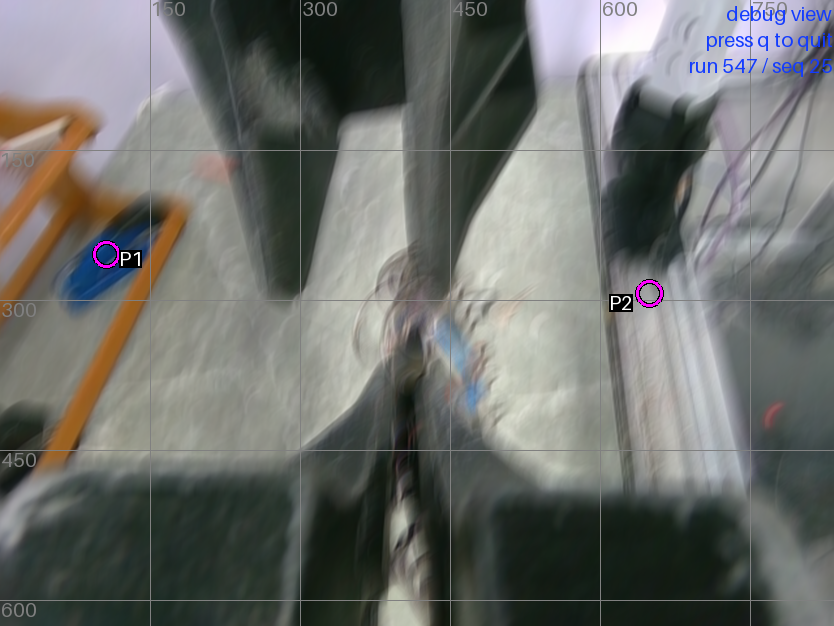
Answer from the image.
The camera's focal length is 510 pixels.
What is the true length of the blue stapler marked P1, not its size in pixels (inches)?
around 6 inches

